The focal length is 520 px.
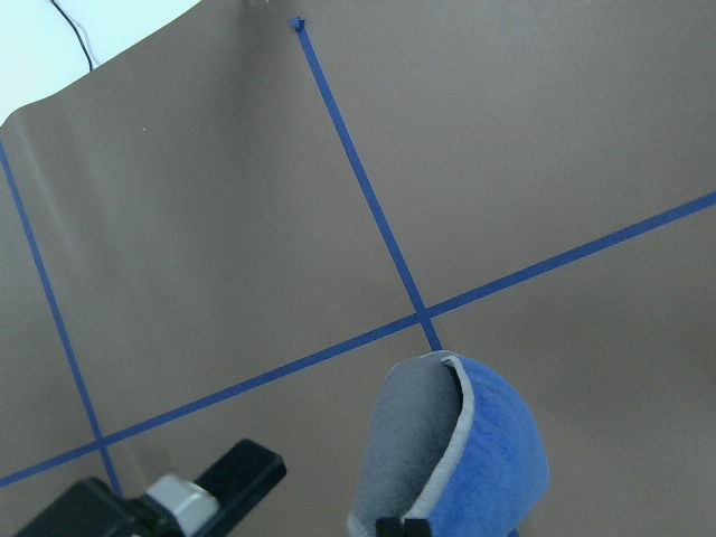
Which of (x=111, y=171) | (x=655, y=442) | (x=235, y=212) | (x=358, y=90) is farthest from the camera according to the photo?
(x=111, y=171)

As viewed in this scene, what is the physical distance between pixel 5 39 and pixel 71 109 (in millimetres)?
272

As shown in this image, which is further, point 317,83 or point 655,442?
point 317,83

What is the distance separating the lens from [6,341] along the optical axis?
2.064 ft

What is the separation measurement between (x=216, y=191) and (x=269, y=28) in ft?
0.594

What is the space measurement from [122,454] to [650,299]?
572 millimetres

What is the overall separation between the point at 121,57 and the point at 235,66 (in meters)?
0.147

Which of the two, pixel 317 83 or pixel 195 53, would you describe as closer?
pixel 317 83

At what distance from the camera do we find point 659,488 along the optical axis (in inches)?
17.69

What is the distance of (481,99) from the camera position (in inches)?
19.31

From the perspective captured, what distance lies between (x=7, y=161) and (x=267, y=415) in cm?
44.9

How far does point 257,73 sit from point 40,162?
11.58 inches

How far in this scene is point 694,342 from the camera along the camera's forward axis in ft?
1.456

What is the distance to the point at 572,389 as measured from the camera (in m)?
0.468

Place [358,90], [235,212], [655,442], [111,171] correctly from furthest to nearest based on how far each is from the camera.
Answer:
[111,171] > [235,212] > [358,90] > [655,442]

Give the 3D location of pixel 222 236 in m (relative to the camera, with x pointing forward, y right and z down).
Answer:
(0.558, -0.148, -0.033)

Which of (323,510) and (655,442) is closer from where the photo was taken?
(655,442)

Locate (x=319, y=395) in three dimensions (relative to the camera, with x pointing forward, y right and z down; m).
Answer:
(0.529, -0.041, 0.131)

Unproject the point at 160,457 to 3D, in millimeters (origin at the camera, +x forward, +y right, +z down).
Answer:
(574, -221, 211)

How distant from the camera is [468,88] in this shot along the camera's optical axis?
49.4 cm

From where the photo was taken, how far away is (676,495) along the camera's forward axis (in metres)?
0.446

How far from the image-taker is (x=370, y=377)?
20.28 inches

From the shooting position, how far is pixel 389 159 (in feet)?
1.680
